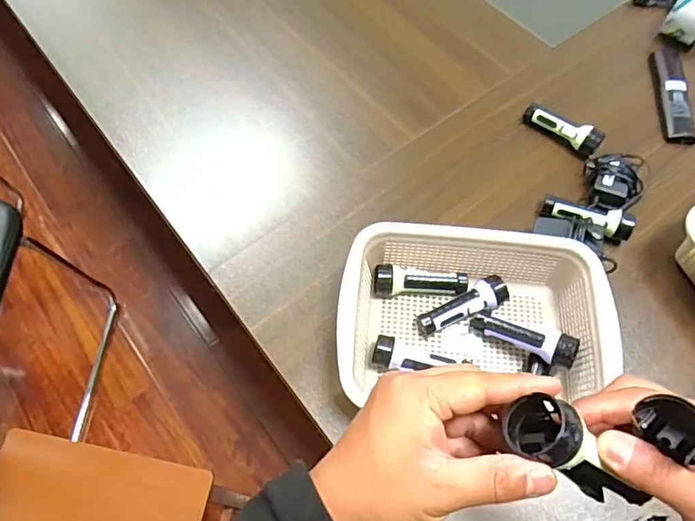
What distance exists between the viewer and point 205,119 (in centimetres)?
73.6

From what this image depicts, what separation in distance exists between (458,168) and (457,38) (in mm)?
232

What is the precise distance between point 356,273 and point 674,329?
36.3 cm

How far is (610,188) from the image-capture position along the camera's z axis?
655mm

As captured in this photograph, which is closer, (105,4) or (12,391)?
(105,4)

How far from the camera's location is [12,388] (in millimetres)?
1197

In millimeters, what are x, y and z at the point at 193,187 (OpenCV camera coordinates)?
(-196, -93, 681)

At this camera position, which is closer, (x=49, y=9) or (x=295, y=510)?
(x=295, y=510)

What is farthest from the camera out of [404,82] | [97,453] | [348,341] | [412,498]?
[97,453]

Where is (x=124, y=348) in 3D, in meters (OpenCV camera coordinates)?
(-0.530, 0.208, 1.270)

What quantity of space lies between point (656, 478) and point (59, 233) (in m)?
1.458

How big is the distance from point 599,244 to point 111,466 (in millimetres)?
781

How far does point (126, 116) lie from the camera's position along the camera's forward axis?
71.9 cm

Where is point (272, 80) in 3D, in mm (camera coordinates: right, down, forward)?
(-107, -256, 768)

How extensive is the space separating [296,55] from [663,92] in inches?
19.95

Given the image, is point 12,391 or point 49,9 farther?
point 12,391

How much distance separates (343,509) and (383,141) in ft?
1.751

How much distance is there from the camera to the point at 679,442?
271 millimetres

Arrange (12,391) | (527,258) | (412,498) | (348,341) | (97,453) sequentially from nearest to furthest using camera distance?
(412,498), (348,341), (527,258), (97,453), (12,391)

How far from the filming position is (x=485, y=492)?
0.861 feet

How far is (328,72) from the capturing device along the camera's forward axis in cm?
77.1

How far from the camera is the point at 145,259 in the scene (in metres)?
1.393

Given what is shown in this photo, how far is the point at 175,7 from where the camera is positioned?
82.0 cm
